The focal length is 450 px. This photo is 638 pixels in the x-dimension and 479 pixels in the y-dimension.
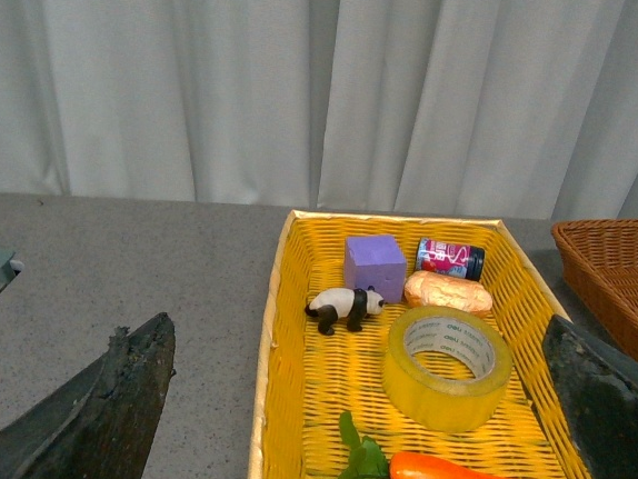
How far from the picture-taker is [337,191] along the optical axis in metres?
0.71

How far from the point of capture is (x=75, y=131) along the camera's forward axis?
2.173 feet

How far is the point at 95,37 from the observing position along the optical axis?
1.941 feet

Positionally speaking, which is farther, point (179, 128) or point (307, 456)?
point (179, 128)

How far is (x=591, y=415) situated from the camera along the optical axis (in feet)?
0.27

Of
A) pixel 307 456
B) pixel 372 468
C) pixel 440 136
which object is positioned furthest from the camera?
pixel 440 136

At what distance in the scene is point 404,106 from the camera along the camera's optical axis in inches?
25.10

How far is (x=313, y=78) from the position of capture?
0.63m

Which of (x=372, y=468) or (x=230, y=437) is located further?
(x=230, y=437)

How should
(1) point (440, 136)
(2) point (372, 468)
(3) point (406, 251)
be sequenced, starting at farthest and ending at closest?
1. (1) point (440, 136)
2. (3) point (406, 251)
3. (2) point (372, 468)

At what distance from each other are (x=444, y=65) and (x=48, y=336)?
0.58 m

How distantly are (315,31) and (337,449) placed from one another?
20.21 inches

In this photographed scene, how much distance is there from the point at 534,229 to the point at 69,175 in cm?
75.0

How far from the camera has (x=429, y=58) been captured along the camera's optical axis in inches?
23.29

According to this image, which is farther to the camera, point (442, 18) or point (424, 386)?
point (442, 18)

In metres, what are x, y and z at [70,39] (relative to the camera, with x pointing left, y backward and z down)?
(0.335, -0.594, -0.270)

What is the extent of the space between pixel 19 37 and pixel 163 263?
375 mm

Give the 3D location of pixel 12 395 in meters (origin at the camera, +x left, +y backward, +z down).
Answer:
(0.282, -0.399, 0.143)

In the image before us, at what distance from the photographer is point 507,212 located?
73.6cm

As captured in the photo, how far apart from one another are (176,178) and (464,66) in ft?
1.48

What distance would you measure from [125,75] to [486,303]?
557mm

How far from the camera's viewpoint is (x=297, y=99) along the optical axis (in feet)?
2.08

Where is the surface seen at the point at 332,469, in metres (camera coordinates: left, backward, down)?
(-0.011, -0.348, 0.183)
